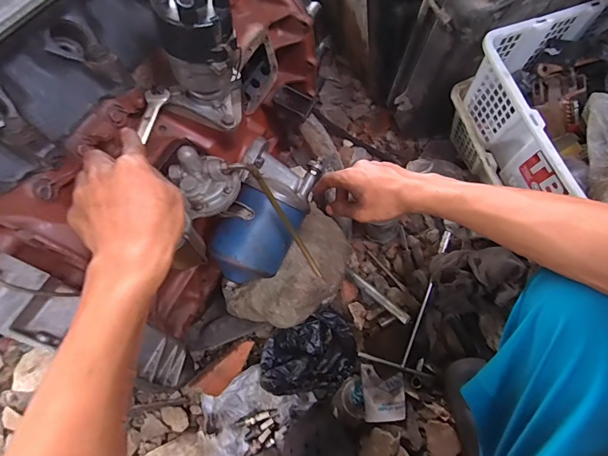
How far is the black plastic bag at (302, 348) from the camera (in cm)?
73.3
